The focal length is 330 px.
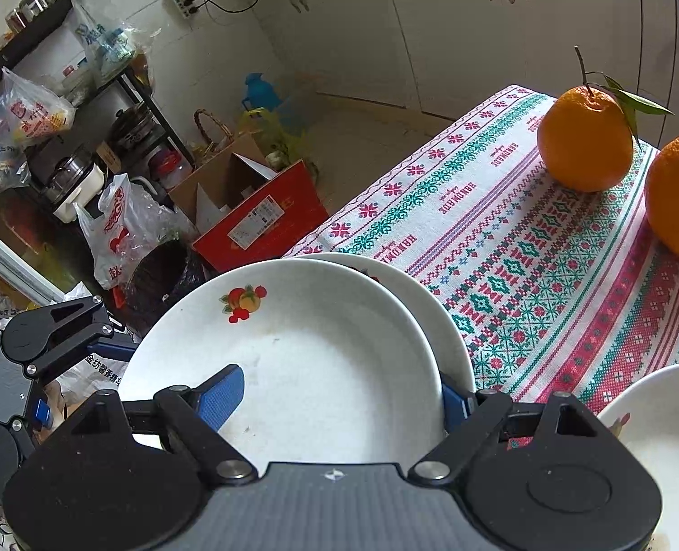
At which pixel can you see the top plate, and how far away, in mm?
[309, 364], 164 mm

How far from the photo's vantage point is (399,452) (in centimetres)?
11.6

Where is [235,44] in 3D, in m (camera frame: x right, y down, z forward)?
(-0.497, -1.140, 1.306)

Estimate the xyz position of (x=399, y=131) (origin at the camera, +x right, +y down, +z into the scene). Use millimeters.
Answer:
(250, -605, 1301)

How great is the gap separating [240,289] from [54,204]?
122.0 cm

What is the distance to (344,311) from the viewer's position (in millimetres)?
161

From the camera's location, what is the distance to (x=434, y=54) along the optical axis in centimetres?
88.8

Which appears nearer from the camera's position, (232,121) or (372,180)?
(372,180)

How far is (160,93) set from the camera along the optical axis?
4.023 ft

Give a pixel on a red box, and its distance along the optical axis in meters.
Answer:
(259, 219), 0.748 meters

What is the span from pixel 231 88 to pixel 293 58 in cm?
34.1

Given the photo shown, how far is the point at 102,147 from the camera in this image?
0.997 metres

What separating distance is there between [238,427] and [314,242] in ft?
0.498

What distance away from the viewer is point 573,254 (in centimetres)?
18.5

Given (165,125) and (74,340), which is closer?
(74,340)

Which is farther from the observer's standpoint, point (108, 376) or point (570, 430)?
point (108, 376)

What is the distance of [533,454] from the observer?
5.3 cm

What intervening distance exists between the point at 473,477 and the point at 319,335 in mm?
123

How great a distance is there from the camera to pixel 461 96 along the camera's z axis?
957 mm
